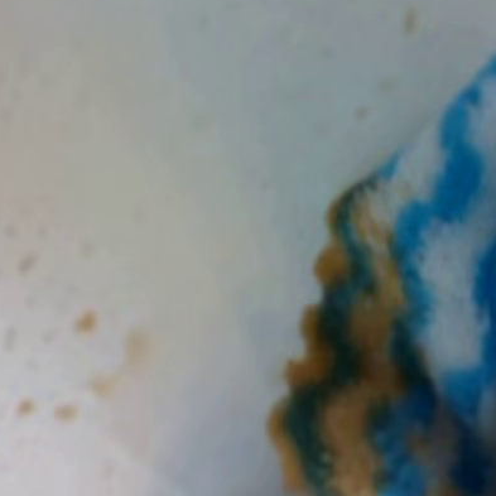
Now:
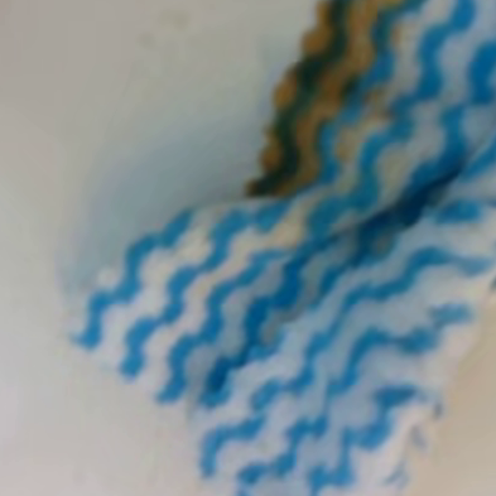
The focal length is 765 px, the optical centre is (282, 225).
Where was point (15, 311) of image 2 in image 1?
out of view
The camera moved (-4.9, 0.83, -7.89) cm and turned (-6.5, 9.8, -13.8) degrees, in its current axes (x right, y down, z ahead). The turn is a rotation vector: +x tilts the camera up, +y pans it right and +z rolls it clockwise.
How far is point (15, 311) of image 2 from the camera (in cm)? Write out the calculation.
In image 1: out of view, so can't triangulate
Depth: about 25.2 cm
